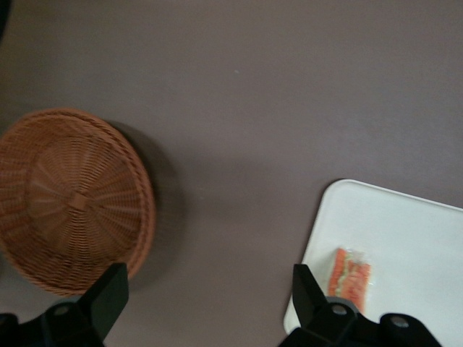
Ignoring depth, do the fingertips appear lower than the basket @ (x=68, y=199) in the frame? yes
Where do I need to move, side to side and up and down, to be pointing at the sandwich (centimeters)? 17.4 centimeters to the right, 11.2 centimeters down
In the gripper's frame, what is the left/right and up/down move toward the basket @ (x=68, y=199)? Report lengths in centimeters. 25.9 centimeters to the left, 3.4 centimeters down
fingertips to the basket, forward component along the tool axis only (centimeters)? around 29.7 centimeters
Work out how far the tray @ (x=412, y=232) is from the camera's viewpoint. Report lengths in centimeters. around 39.3 centimeters
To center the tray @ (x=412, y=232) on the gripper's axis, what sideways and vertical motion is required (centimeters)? 26.6 centimeters to the right, 6.3 centimeters down
